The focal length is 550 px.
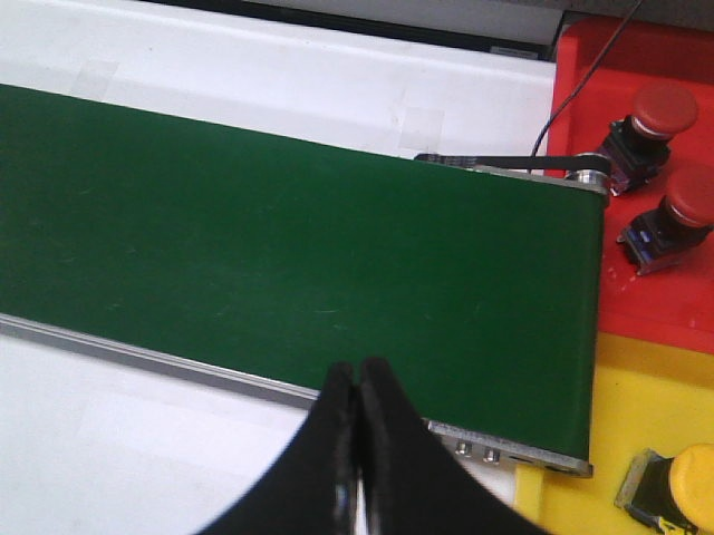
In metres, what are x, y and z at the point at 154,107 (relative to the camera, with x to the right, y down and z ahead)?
(-0.162, -0.120, 0.451)

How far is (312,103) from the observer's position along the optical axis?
0.446m

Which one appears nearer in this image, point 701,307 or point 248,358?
point 248,358

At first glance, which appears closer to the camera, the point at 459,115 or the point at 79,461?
the point at 79,461

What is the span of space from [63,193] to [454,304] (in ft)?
0.793

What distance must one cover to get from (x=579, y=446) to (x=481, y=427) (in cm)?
4.6

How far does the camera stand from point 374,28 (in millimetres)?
477

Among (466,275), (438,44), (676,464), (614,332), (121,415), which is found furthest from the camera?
(438,44)

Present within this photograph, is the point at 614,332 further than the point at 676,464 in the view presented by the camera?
Yes

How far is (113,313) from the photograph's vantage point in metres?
0.298

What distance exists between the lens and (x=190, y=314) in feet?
0.972

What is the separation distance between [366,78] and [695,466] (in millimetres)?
347

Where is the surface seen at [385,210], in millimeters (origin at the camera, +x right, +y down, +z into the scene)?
(19, -26, 319)

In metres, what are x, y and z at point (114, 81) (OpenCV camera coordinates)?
(-0.201, -0.145, 0.465)

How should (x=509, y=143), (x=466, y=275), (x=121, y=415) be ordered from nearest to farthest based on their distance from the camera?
(x=466, y=275), (x=121, y=415), (x=509, y=143)

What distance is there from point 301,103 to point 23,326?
257mm

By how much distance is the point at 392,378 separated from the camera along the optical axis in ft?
0.337

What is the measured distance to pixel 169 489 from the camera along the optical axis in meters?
0.325

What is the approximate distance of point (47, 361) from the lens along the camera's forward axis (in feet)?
1.187

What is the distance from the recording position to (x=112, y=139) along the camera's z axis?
35.0 centimetres

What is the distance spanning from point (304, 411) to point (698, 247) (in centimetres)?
28.3

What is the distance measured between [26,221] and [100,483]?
0.161 metres

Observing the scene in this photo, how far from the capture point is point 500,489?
0.314 meters
